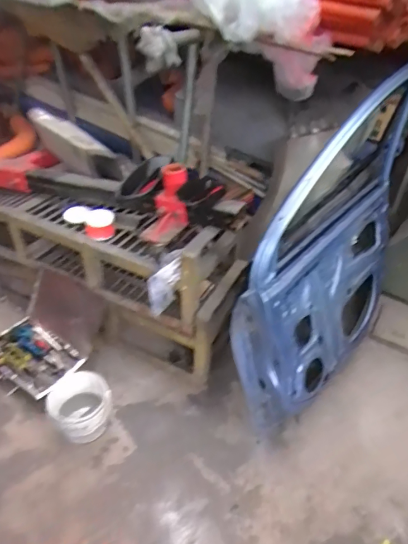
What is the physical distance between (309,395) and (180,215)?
79.2cm

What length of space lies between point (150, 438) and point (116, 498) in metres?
0.218

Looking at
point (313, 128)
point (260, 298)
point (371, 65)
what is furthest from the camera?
point (313, 128)

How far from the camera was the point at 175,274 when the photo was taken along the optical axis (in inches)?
54.66

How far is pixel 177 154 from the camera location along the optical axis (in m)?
2.078

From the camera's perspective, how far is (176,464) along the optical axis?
141.7cm

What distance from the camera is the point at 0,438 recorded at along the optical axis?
1.448 m

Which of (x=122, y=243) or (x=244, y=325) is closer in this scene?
(x=244, y=325)

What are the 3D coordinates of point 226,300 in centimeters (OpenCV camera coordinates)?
(8.8, 11.2, 159.5)

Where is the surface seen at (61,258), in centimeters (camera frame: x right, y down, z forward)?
(-64.1, -6.2, 186.1)

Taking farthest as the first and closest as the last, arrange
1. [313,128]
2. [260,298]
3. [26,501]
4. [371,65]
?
[313,128]
[371,65]
[26,501]
[260,298]

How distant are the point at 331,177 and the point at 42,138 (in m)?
1.213

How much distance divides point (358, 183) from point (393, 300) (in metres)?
0.746

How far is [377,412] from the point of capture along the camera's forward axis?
156.6 cm

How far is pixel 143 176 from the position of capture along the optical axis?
1535 mm

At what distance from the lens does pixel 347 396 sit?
1.599 m

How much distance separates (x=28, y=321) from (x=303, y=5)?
1.534 metres

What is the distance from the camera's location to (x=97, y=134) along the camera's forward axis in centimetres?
235.6

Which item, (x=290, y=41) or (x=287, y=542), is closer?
(x=287, y=542)

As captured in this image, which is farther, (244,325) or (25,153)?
(25,153)

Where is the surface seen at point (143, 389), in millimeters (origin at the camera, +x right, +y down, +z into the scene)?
(-246, 475, 1653)

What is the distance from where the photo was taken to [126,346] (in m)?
1.682

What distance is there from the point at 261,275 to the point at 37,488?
40.36 inches
